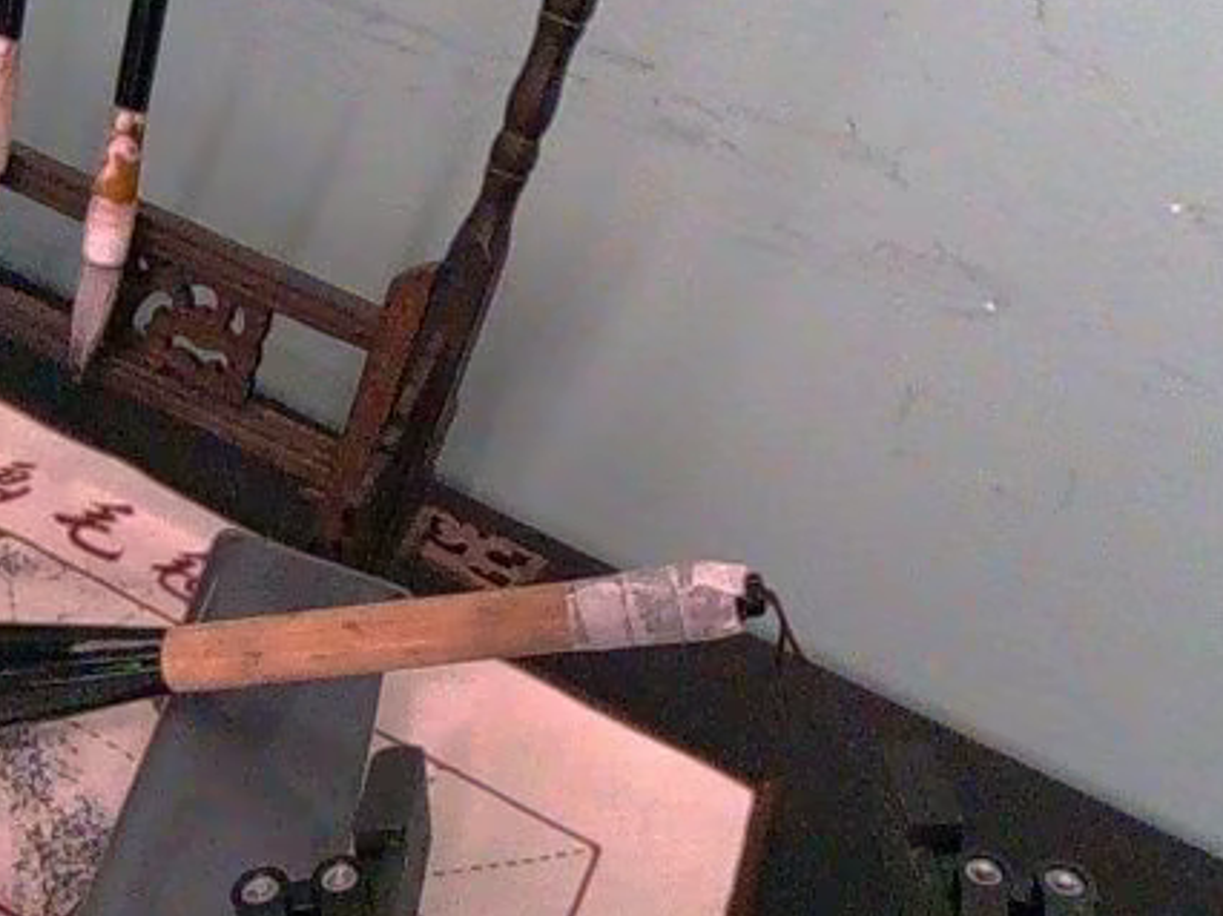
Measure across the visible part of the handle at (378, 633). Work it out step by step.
True size: about 11.2 cm
Edge pixels: (166, 655), (746, 597)
Size in pixels = sqrt((746 - 166)^2 + (655 - 597)^2) = 583 px
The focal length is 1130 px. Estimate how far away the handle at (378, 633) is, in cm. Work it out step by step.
Distance = focal length * true size / size in pixels = 1130 * 11.2 / 583 = 21.7 cm
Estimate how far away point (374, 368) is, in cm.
31.7
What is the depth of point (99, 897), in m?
0.189
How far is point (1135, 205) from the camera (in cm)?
36.0
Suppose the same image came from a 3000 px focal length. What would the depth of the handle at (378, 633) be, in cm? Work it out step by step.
Distance = focal length * true size / size in pixels = 3000 * 11.2 / 583 = 57.6 cm
